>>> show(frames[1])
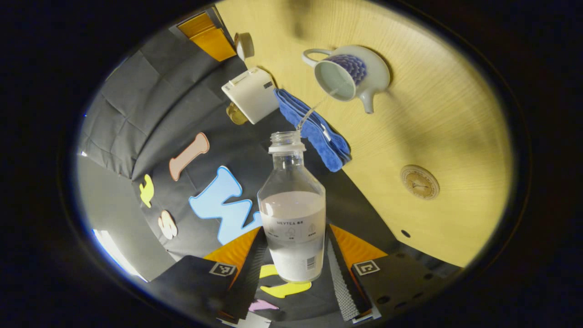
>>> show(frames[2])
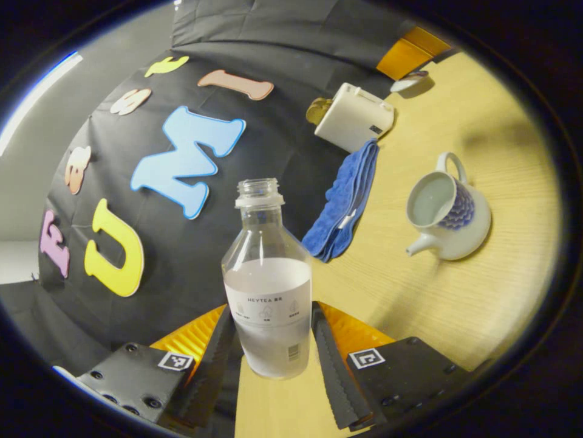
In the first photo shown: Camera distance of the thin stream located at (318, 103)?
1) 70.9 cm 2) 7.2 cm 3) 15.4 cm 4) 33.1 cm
4
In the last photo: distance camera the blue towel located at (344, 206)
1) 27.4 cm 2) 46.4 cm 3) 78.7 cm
2
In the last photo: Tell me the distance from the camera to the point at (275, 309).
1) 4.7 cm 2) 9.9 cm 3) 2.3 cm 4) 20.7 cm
2
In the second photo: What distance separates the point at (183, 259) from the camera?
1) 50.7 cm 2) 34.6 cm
1
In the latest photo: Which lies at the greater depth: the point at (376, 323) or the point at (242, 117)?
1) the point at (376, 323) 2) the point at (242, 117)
2
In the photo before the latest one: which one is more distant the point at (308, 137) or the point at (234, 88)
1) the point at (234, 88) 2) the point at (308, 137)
2
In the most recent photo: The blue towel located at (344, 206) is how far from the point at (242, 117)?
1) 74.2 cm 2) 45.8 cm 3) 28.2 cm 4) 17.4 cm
2
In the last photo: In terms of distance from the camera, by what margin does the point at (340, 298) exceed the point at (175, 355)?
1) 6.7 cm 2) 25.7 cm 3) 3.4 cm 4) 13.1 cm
2
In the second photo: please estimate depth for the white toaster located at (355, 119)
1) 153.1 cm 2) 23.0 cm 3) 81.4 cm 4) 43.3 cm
4
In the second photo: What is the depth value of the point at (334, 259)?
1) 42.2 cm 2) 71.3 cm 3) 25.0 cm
1
